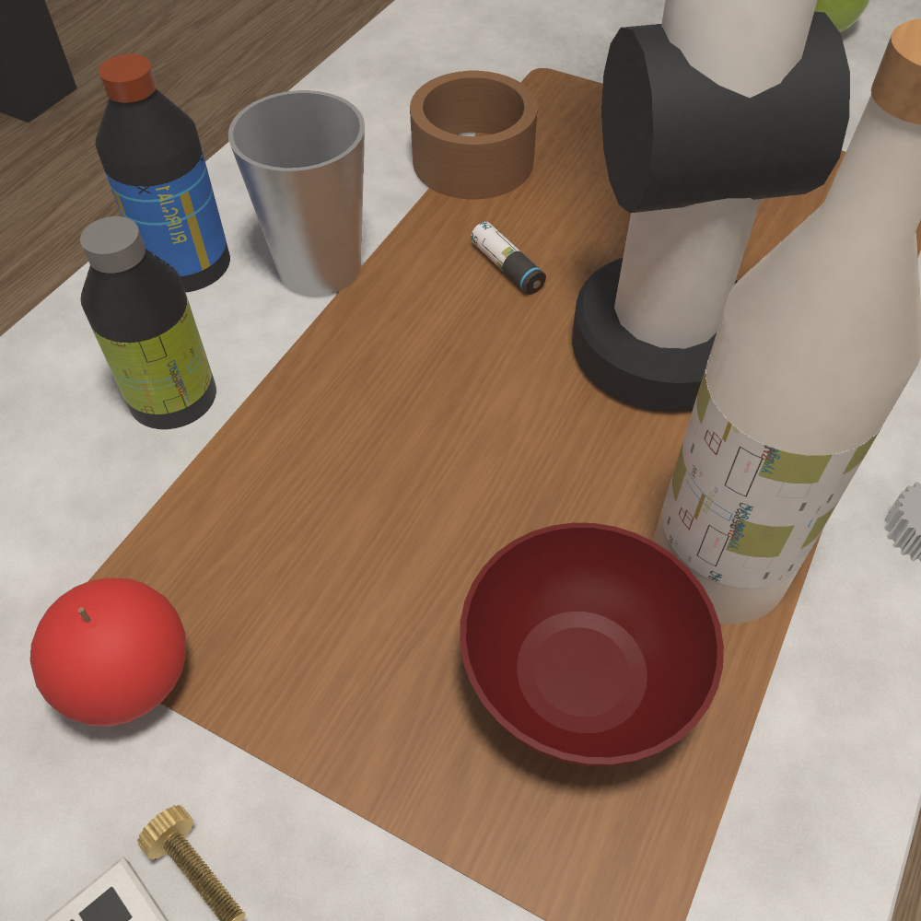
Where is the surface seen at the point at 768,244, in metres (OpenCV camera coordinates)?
(0.223, -0.156, 0.671)

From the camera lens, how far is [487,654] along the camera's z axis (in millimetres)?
460

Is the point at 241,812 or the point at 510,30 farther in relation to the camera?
the point at 510,30

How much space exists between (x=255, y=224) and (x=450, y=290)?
163 mm

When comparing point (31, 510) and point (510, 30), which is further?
point (510, 30)

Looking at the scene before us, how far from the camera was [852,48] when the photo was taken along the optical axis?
2.716 ft

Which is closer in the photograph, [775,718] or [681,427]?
[775,718]

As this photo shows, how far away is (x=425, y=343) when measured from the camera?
614 millimetres

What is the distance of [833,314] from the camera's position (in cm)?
32.8

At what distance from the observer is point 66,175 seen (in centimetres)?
223.9

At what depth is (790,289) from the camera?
33.5cm

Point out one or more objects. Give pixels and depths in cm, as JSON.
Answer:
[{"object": "bowl", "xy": [591, 644], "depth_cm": 48.1}, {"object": "bolt", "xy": [187, 859], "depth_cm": 40.9}]

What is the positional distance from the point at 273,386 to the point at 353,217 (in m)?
0.121

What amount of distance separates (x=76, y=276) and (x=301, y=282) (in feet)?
0.545

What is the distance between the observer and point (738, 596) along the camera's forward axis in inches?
18.40

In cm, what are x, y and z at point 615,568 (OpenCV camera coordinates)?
(8.1, 5.6, 48.3)

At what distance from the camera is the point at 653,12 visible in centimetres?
86.6

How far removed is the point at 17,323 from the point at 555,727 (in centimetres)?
44.9
